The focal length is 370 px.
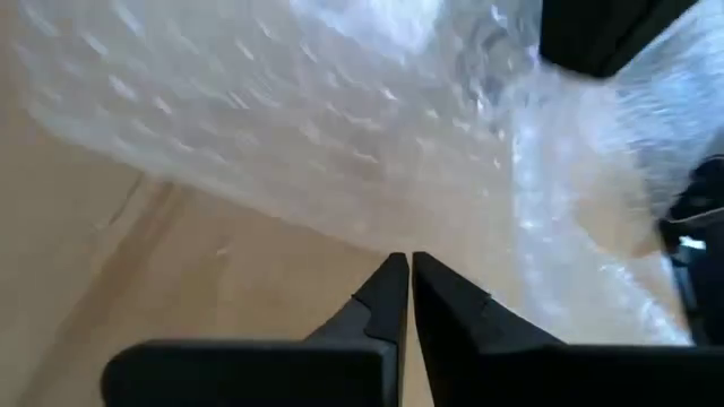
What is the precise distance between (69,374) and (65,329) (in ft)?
0.043

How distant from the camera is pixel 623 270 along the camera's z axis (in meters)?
0.233

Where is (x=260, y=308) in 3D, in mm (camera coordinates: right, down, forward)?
(-38, 37, 134)

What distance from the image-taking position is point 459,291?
7.7cm

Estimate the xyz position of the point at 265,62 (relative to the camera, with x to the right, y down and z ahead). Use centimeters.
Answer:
(-5.0, -7.3, 18.3)

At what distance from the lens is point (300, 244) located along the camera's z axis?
0.493 feet

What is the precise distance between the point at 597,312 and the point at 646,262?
0.248 feet

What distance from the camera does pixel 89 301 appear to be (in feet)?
0.374

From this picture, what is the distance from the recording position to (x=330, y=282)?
0.149m

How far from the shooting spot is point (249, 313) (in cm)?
13.2

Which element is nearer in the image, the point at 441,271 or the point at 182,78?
the point at 441,271

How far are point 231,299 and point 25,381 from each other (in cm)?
5.7

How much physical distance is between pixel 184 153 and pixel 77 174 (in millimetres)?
36

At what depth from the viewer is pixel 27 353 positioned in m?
0.103

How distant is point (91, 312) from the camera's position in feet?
0.370

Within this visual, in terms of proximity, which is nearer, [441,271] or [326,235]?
[441,271]

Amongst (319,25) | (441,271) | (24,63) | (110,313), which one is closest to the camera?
(441,271)

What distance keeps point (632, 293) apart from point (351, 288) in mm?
192

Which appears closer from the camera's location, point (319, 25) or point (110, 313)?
point (110, 313)

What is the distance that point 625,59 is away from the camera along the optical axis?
72 millimetres

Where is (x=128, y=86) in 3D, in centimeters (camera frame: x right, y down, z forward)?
(-9.7, -5.0, 14.9)

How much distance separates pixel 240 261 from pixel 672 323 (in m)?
0.266

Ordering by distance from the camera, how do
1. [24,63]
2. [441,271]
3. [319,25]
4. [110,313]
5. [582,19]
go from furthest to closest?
[319,25] → [24,63] → [110,313] → [441,271] → [582,19]
